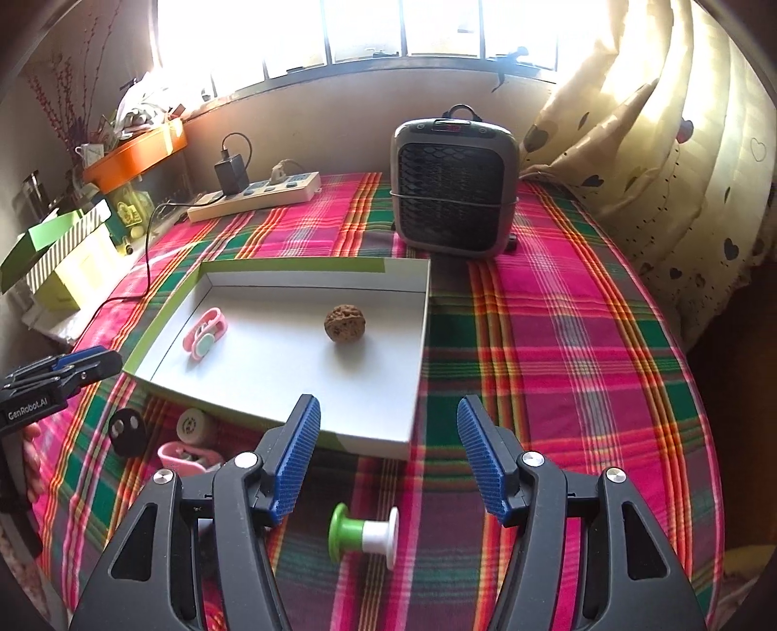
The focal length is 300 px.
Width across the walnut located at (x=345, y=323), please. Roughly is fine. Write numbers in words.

Three centimetres.

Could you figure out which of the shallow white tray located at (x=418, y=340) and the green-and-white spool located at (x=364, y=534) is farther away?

The shallow white tray.

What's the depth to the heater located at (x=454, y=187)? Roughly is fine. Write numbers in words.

Twenty-three centimetres.

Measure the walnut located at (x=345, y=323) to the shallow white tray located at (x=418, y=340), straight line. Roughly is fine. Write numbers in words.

Five centimetres.

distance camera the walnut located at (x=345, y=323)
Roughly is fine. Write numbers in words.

Twenty-one centimetres.

